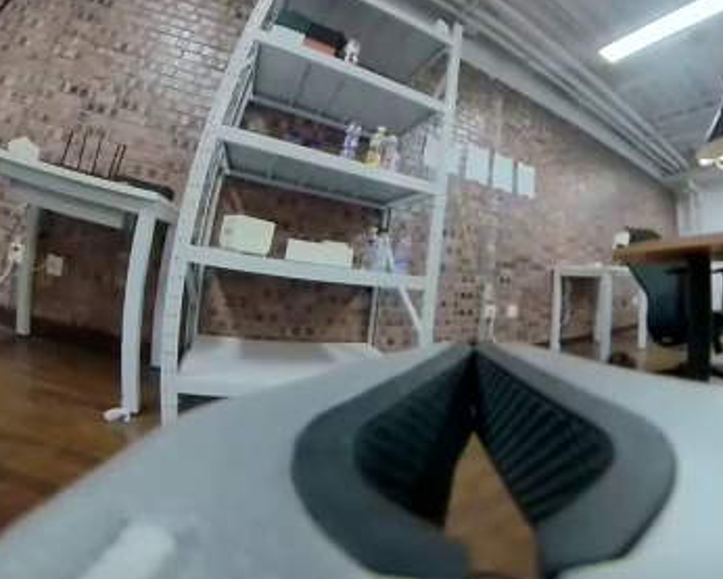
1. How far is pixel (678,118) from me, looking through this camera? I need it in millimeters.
2156
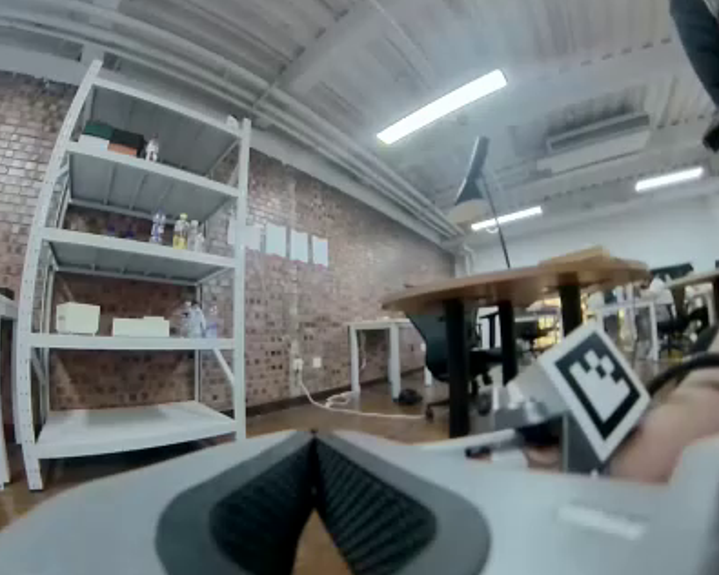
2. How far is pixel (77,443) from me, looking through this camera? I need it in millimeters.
587
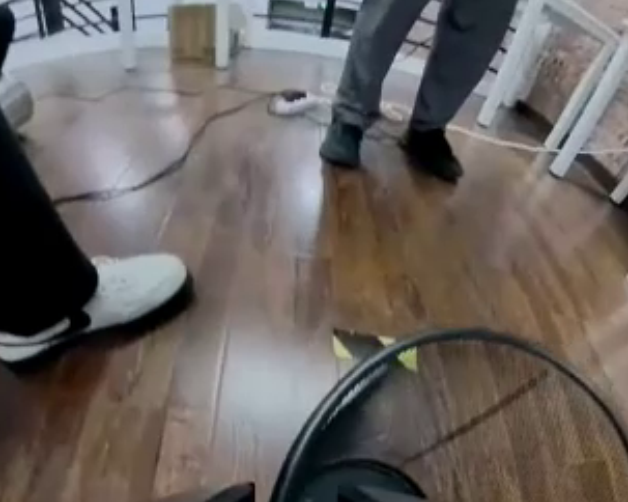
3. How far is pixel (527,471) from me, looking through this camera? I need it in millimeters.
364
